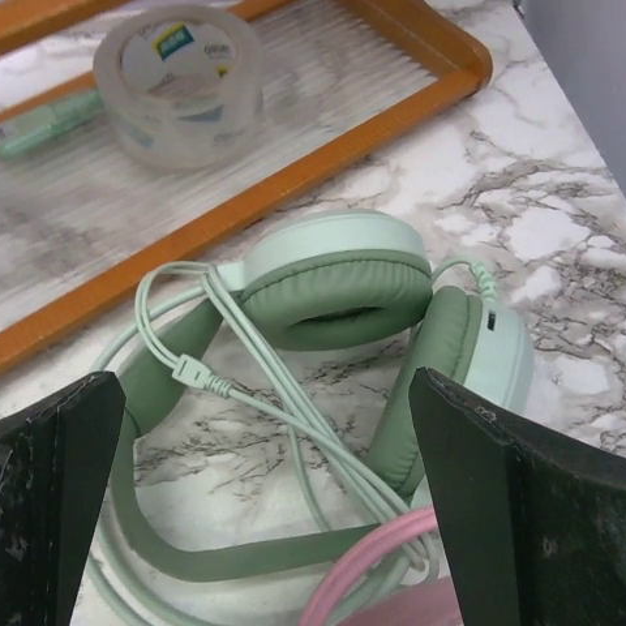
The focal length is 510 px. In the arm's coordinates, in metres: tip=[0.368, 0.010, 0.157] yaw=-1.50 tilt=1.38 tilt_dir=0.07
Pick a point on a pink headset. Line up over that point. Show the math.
Pink headset: at (378, 544)
Where the gripper would land: (271, 484)
Gap right in the image ~ 0.040 m
Gap up in the image ~ -0.038 m
Image right, in the arm's axes = (cos(yaw), sin(yaw)) = (cos(-1.50), sin(-1.50)) = (0.071, -0.997)
Image up, in the arm's axes = (-sin(yaw), cos(yaw)) = (0.997, 0.071)
Move = gap right * image right + gap up * image up = 0.040 * (0.071, -0.997) + (-0.038) * (0.997, 0.071) = (-0.035, -0.043) m
New position = tip + move = (0.368, 0.010) + (-0.035, -0.043) = (0.333, -0.033) m
Length of the move = sqrt((-0.035)**2 + (-0.043)**2) = 0.055 m
Lined up before moving (within 0.02 m)? 0.055 >= 0.02, so no
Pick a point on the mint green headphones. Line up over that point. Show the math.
Mint green headphones: at (342, 279)
Where the gripper would land: (271, 484)
Gap right in the image ~ 0.035 m
Gap up in the image ~ 0.074 m
Image right, in the arm's axes = (cos(yaw), sin(yaw)) = (cos(-1.50), sin(-1.50)) = (0.071, -0.997)
Image up, in the arm's axes = (-sin(yaw), cos(yaw)) = (0.997, 0.071)
Move = gap right * image right + gap up * image up = 0.035 * (0.071, -0.997) + 0.074 * (0.997, 0.071) = (0.076, -0.030) m
New position = tip + move = (0.368, 0.010) + (0.076, -0.030) = (0.444, -0.020) m
Length of the move = sqrt(0.076**2 + (-0.030)**2) = 0.082 m
Lined up before moving (within 0.02 m)? 0.082 >= 0.02, so no
